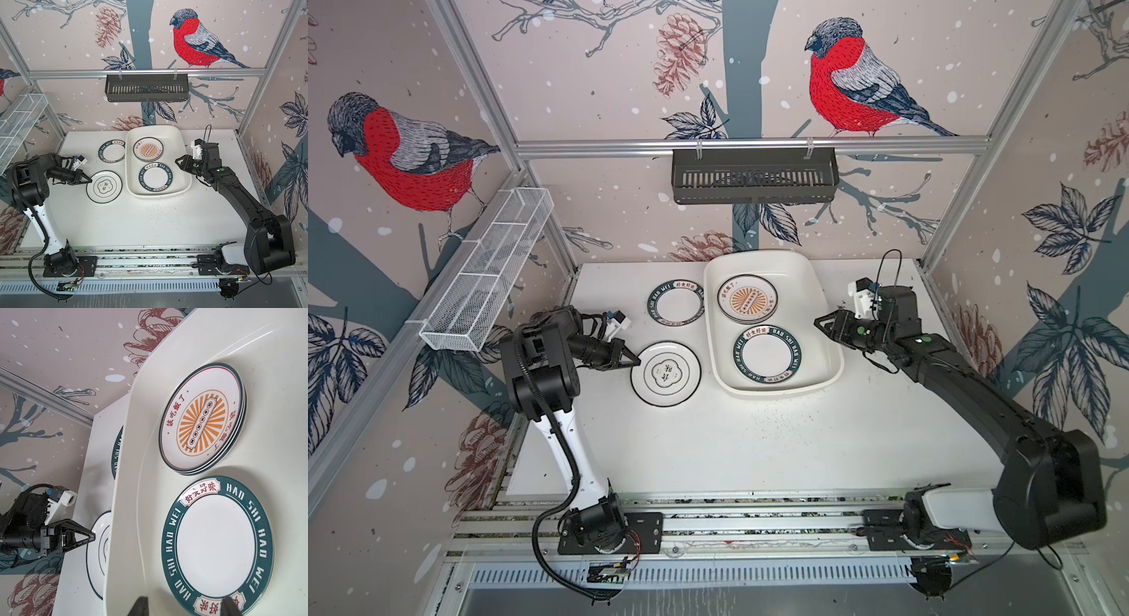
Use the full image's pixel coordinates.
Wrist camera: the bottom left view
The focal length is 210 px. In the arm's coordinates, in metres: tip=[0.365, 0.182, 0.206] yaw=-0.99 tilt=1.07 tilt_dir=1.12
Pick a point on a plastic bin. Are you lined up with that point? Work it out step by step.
Plastic bin: pixel (304, 467)
Spot straight below the gripper: (299, 588)
Gap right in the picture ~ 0.031 m
Gap up in the picture ~ 0.123 m
Picture right, in the arm's axes = (cos(yaw), sin(yaw)) = (cos(-0.99), sin(-0.99)) = (0.549, -0.836)
Picture up, in the arm's axes = (-sin(yaw), cos(yaw)) = (0.836, 0.549)
Move = gap right * picture right + gap up * picture up = 0.031 * (0.549, -0.836) + 0.123 * (0.836, 0.549) = (0.120, 0.042) m
New position = tip + move = (0.365, 0.182) + (0.120, 0.042) = (0.485, 0.224) m
Length of the move = sqrt(0.120**2 + 0.042**2) = 0.127 m
Lined up (within 0.02 m)? 0.127 >= 0.02, so no
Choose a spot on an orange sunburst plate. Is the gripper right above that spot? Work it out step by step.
Orange sunburst plate: pixel (201, 419)
Spot straight below the gripper: (299, 588)
Gap right in the picture ~ -0.100 m
Gap up in the picture ~ 0.249 m
Picture right, in the arm's axes = (cos(yaw), sin(yaw)) = (cos(-0.99), sin(-0.99)) = (0.549, -0.836)
Picture up, in the arm's axes = (-sin(yaw), cos(yaw)) = (0.836, 0.549)
Move = gap right * picture right + gap up * picture up = -0.100 * (0.549, -0.836) + 0.249 * (0.836, 0.549) = (0.153, 0.220) m
New position = tip + move = (0.365, 0.182) + (0.153, 0.220) = (0.518, 0.402) m
Length of the move = sqrt(0.153**2 + 0.220**2) = 0.268 m
Lined up (within 0.02 m)? 0.268 >= 0.02, so no
